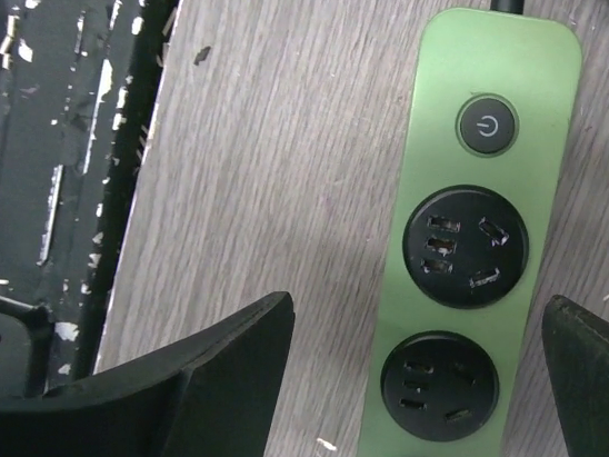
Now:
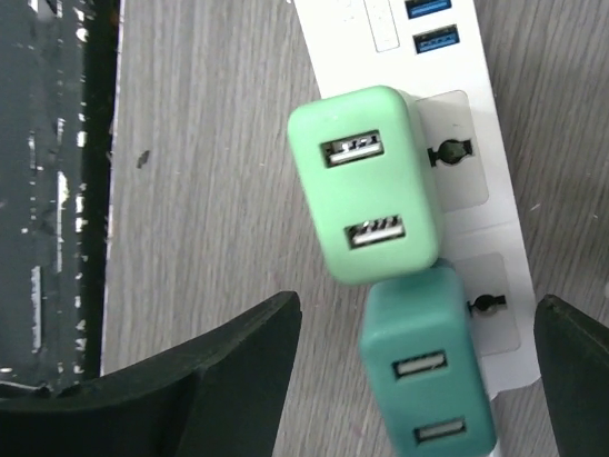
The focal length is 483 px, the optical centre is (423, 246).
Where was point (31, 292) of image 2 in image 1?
[48, 194]
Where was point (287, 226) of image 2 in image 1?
[349, 146]
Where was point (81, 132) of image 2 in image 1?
[138, 18]
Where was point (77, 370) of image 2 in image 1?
[84, 290]
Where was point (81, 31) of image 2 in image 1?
out of view
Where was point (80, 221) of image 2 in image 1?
[119, 118]
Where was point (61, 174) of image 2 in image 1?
[107, 62]
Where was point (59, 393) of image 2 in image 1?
[58, 315]
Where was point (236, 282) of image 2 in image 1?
[282, 205]
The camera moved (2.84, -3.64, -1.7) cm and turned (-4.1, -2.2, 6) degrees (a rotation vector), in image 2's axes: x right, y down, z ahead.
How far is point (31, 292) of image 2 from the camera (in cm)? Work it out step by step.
Match in image 1: (48, 194)
Lens distortion: small
With the camera's turn undone = (48, 194) rotated by (4.1, 2.2, -6) degrees = (69, 199)
Shift in y = 199 - 292 = -93 px
Pixels from centre = 199 - 246 = -47 px
Depth = (focal length * move down - pixels from centre * move ahead) / shift = (483 * (-3.64) - (-47) * (-1.7)) / (-93) = (-1758.12 - 79.9) / (-93) = -1838.02 / (-93) = 19.8 cm
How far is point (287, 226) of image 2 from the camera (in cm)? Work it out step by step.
Match in image 1: (349, 146)
Lens distortion: small
With the camera's turn undone = (349, 146) rotated by (4.1, 2.2, -6) degrees = (355, 118)
Shift in y = 118 - 226 = -108 px
Pixels from centre = 118 - 246 = -128 px
Depth = (focal length * move down - pixels from centre * move ahead) / shift = (483 * (-3.64) - (-128) * (-1.7)) / (-108) = (-1758.12 - 217.6) / (-108) = -1975.72 / (-108) = 18.3 cm
